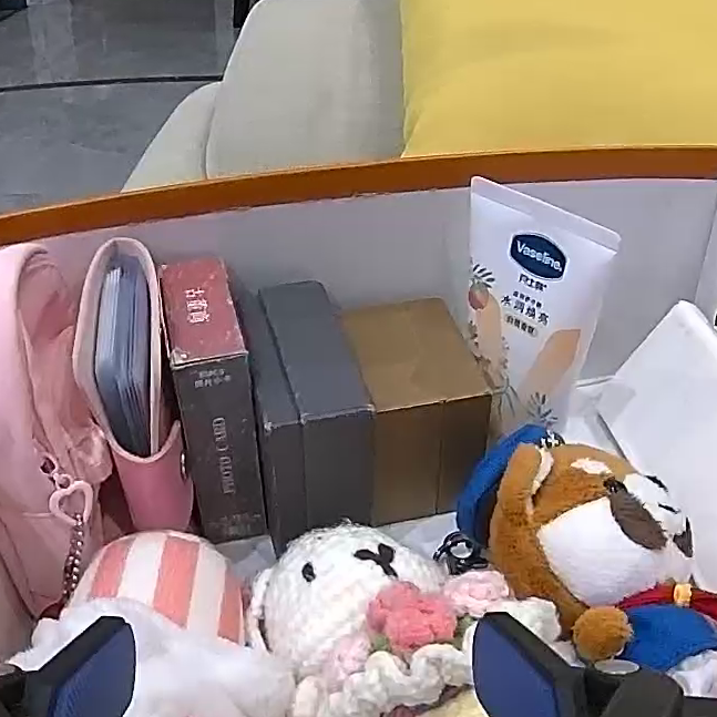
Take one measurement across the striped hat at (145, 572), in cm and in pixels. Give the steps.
True size ≈ 4.2 cm
Edges: (93, 559), (243, 596)
Apparent size = √((243 - 93)² + (596 - 559)²) = 154 px
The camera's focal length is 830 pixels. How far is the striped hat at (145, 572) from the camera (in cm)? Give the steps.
Distance = focal length × true size / apparent size = 830 × 4.2 / 154 = 22.6 cm
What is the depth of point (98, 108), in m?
1.861
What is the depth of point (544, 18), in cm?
47.8
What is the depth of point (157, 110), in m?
1.832
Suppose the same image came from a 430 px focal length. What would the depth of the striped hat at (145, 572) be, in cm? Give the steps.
Distance = focal length × true size / apparent size = 430 × 4.2 / 154 = 11.7 cm
